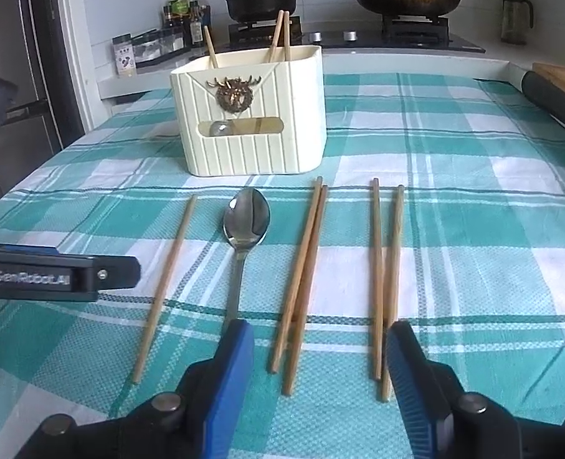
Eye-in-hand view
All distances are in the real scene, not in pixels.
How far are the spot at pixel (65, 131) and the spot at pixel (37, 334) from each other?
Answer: 89.6 centimeters
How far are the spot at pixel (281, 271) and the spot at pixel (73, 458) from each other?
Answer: 23.2 centimeters
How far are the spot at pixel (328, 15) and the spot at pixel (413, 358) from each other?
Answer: 138.0 centimeters
